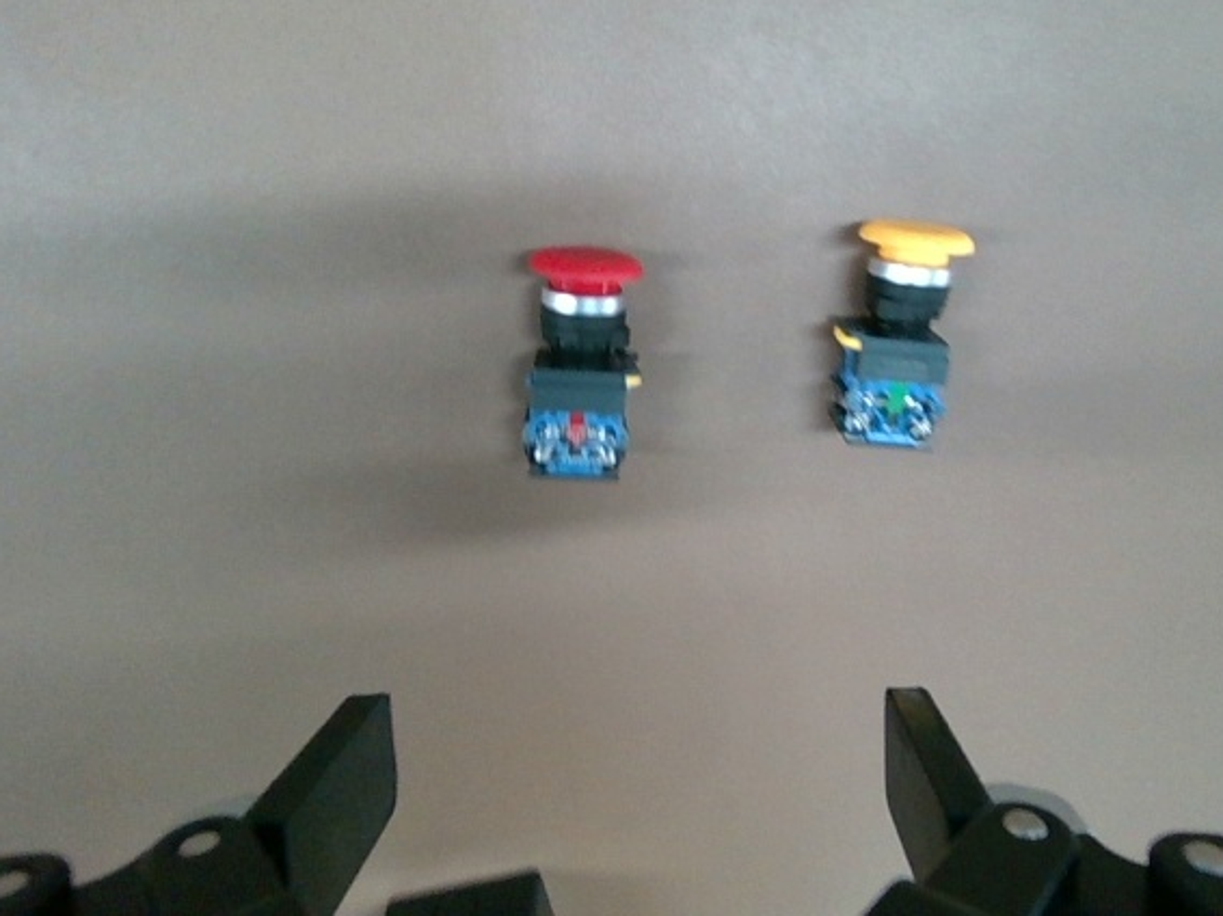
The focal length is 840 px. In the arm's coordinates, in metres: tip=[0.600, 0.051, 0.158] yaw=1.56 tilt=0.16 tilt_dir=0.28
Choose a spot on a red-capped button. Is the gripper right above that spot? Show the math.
Red-capped button: pixel (575, 268)
Where the gripper would land: (642, 445)
Offset right in the picture ~ -0.020 m
Offset up in the picture ~ 0.071 m
Picture right, in the arm's axes = (cos(yaw), sin(yaw)) = (cos(1.56), sin(1.56)) = (0.011, 1.000)
Picture up, in the arm's axes = (-sin(yaw), cos(yaw)) = (-1.000, 0.011)
Move = offset right * picture right + offset up * picture up = -0.020 * (0.011, 1.000) + 0.071 * (-1.000, 0.011) = (-0.071, -0.019) m
New position = tip + move = (0.600, 0.051) + (-0.071, -0.019) = (0.529, 0.032) m
Distance to move = sqrt((-0.071)**2 + (-0.019)**2) = 0.073 m
Lined up (within 0.02 m)? 0.073 >= 0.02, so no
